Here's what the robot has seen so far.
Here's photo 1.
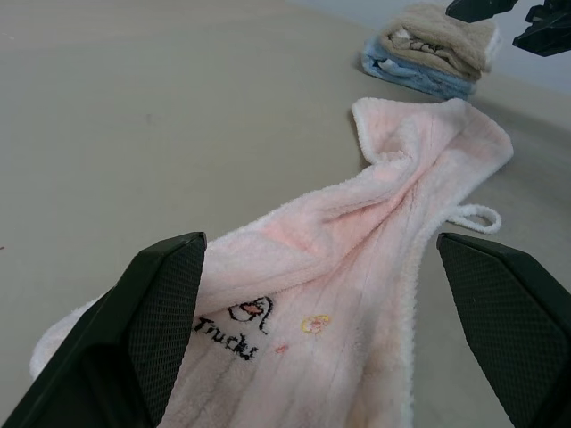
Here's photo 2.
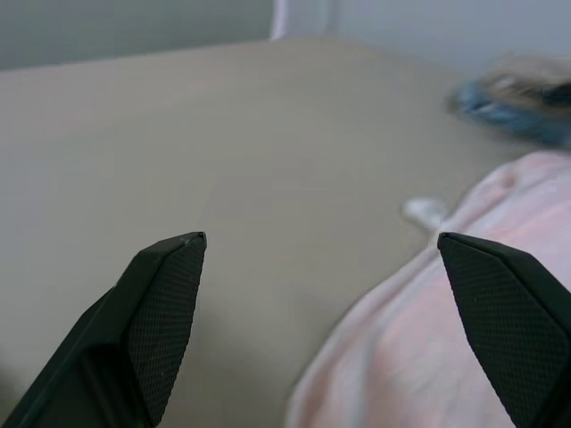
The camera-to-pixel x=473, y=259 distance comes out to 87 mm.
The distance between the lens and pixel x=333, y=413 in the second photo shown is 172 mm.
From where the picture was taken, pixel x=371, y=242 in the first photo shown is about 221 mm away.
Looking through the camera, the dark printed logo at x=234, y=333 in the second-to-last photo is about 163 mm away.
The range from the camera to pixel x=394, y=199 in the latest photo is 314 mm.
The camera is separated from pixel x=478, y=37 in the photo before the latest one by 418 mm.
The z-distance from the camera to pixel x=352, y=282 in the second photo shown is 238 mm.
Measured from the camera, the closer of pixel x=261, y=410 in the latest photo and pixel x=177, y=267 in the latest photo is pixel x=177, y=267 in the latest photo.
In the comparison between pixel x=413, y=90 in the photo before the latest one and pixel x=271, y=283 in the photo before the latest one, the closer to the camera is pixel x=271, y=283 in the photo before the latest one.
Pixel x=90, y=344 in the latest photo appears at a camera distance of 57 mm.
